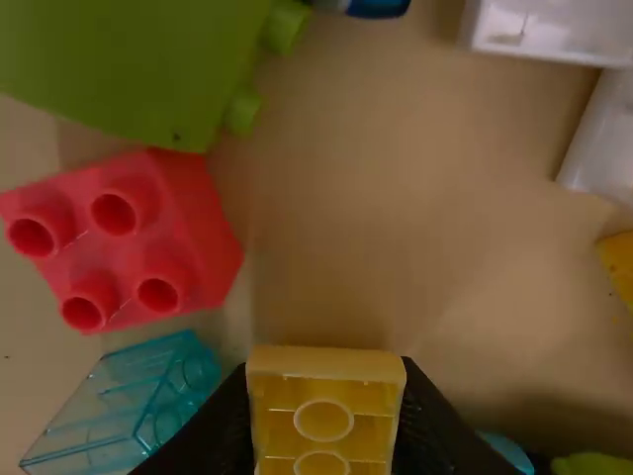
Q1. Camera-to-point <307, 339> range?
Options: 5 cm | 10 cm
A1. 10 cm

Q2. Checking: how far is the yellow block at <324, 420> from my camera right now?
Options: 8 cm | 16 cm | 5 cm
A2. 8 cm

Q3. From this vantage point, how far off is the red block at <134, 237>?
Options: 7 cm | 29 cm | 14 cm | 60 cm
A3. 7 cm

Q4. Please identify which of point <379, 90> and point <434, 339> is nearest the camera.
Options: point <379, 90> | point <434, 339>
A4. point <379, 90>

Q5. Camera-to-point <380, 137> range?
Options: 2 cm | 3 cm | 8 cm | 5 cm
A5. 8 cm

Q6. In this picture, how far from the camera is point <3, 127>?
Options: 8 cm | 19 cm | 12 cm | 28 cm
A6. 8 cm

Q7. Let me know the depth of point <360, 194>.
Options: 8 cm | 17 cm
A7. 8 cm

Q8. Camera distance of point <398, 239>?
Options: 4 cm | 18 cm | 37 cm | 9 cm
A8. 9 cm

